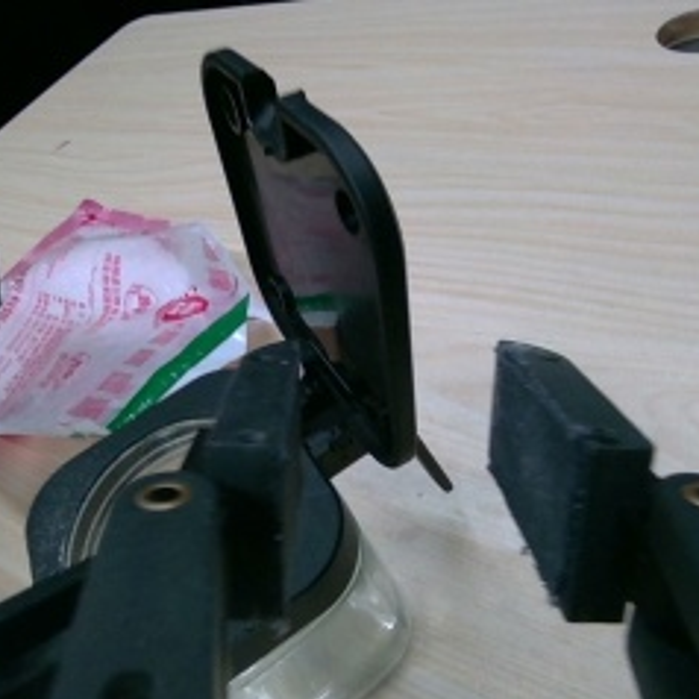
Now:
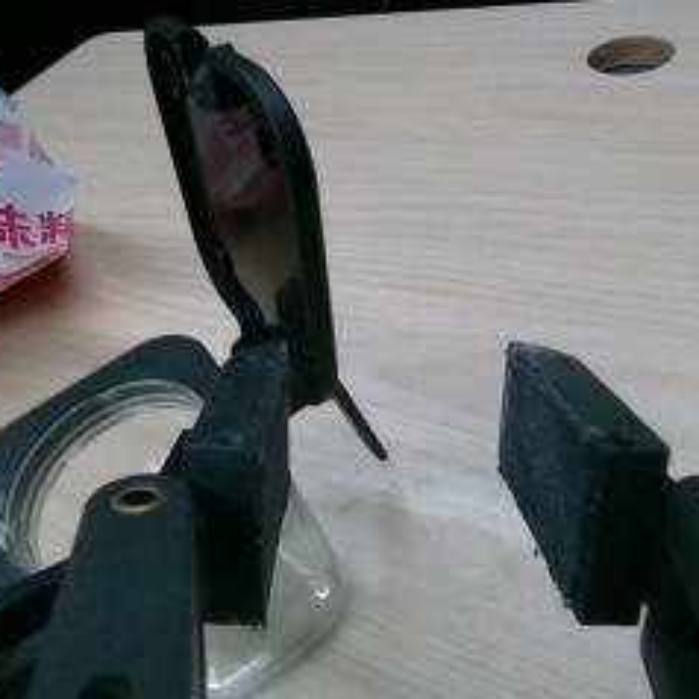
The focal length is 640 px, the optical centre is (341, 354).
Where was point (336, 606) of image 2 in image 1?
[401, 643]
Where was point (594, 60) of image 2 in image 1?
[665, 35]
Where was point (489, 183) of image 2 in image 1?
[551, 178]
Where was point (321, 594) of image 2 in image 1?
[385, 626]
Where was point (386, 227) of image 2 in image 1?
[441, 227]
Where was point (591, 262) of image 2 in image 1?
[666, 268]
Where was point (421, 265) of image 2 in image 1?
[480, 270]
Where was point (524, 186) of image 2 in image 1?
[589, 181]
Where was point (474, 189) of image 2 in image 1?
[535, 184]
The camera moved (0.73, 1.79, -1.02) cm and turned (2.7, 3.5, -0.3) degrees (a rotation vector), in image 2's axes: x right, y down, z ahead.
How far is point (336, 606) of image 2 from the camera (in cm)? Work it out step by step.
Match in image 1: (401, 643)
Lens distortion: small
Corrected for the turn = (401, 643) rotated by (-2.7, -3.5, 0.3) degrees = (361, 679)
Parallax in y = 679 - 606 = 73 px
Pixels from centre = 679 - 354 = 325 px
Depth = (focal length * move down - pixels from centre * move ahead) / parallax = (640 * 1.79 - 325 * (-1.02)) / 73 = (1145.6 - (-331.5)) / 73 = 1477.1 / 73 = 20.2 cm
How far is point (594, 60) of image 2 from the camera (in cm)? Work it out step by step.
Match in image 1: (665, 35)
Lens distortion: small
Corrected for the turn = (665, 35) rotated by (-2.7, -3.5, 0.3) degrees = (613, 82)
Parallax in y = 82 - 60 = 22 px
Pixels from centre = 82 - 354 = -272 px
Depth = (focal length * move down - pixels from centre * move ahead) / parallax = (640 * 1.79 - (-272) * (-1.02)) / 22 = (1145.6 - 277.44) / 22 = 868.16 / 22 = 39.5 cm
